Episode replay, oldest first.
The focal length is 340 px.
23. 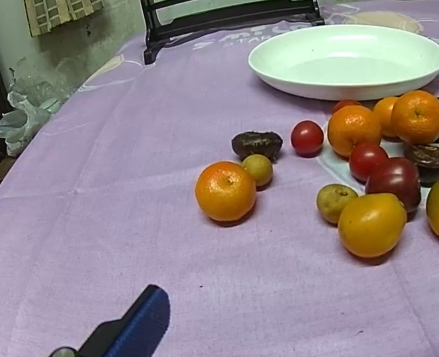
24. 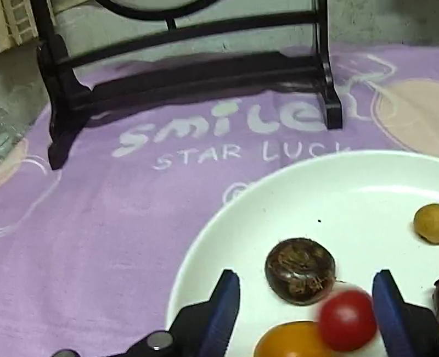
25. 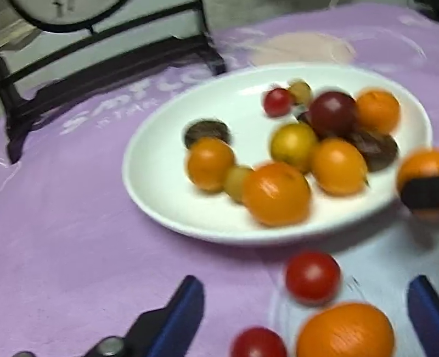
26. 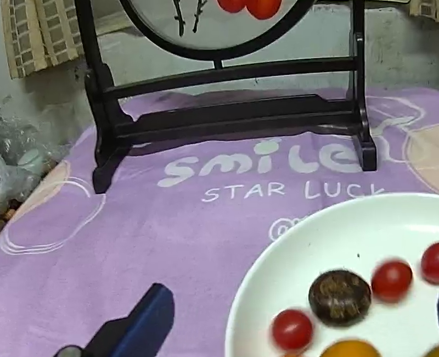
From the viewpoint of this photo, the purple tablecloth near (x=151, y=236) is 0.323 m away.
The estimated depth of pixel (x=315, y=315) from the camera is 0.207 m.
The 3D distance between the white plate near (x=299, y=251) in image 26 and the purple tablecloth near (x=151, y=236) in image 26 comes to 0.149 m.
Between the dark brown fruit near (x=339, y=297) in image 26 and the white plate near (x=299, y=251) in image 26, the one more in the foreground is the dark brown fruit.
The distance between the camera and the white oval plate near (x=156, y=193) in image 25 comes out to 0.261 m.
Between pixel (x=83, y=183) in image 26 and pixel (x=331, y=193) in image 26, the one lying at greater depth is pixel (x=83, y=183) in image 26.
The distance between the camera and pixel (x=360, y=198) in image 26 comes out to 0.262 m.
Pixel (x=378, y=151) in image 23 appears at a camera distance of 0.223 m.
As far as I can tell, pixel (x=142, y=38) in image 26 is 1.010 m from the camera.
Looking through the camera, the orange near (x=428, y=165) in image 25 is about 0.143 m away.
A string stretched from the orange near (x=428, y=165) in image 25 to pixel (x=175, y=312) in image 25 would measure 0.135 m.
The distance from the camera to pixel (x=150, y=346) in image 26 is 0.095 m.
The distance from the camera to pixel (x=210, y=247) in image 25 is 0.226 m.
